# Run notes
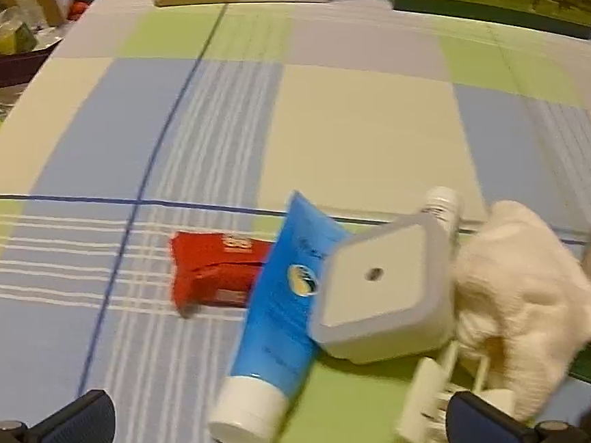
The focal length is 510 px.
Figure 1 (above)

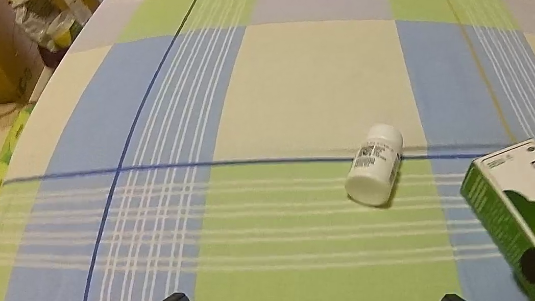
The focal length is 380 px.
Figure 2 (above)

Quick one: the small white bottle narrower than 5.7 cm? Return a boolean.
True
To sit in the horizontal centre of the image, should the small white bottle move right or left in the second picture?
Left.
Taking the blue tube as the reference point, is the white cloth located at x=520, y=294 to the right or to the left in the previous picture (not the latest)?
Right.
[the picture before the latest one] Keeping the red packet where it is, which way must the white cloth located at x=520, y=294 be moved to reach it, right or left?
Left.
